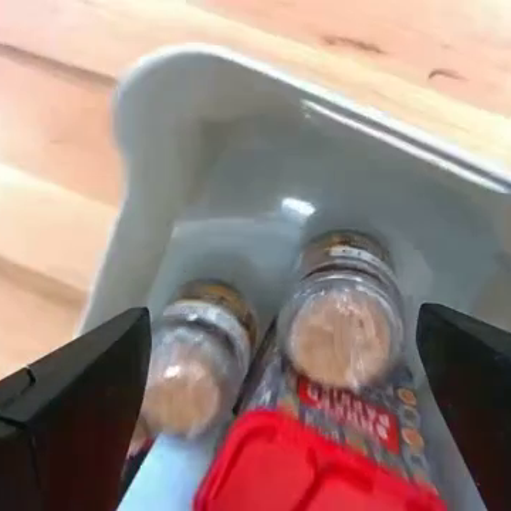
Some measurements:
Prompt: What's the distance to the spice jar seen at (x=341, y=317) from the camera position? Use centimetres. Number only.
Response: 13.4

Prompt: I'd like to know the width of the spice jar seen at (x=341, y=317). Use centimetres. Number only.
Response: 3.5

